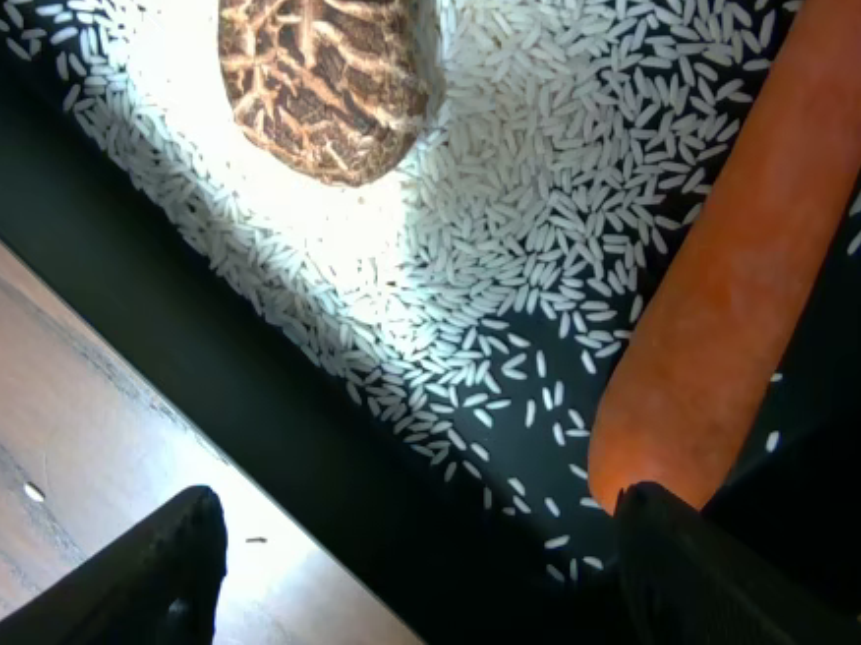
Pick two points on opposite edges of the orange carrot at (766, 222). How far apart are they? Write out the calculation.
Physical size ≈ 2.5 cm
Opposite edges: (708, 196), (827, 249)
Apparent size = sqrt((827 - 708)^2 + (249 - 196)^2) = 130 px
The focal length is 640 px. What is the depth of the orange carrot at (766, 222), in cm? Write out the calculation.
Depth = focal length * physical size / apparent size = 640 * 2.5 / 130 = 12.3 cm
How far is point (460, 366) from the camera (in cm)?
16.1
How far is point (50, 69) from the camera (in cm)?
14.9
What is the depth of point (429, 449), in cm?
16.8
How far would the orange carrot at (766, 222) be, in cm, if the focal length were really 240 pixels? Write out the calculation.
Depth = focal length * physical size / apparent size = 240 * 2.5 / 130 = 4.6 cm
